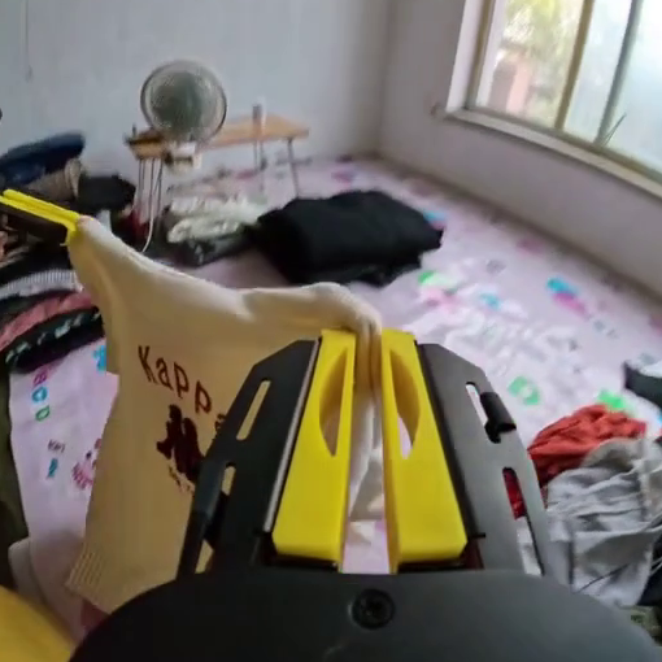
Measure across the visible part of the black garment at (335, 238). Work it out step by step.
Physical size ≈ 65.9 cm
Edges: (255, 238), (440, 238)
Size in the image = 440 - 255 = 185 px
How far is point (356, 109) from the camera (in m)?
2.109
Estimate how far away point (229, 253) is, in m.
1.203
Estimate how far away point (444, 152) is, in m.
2.000
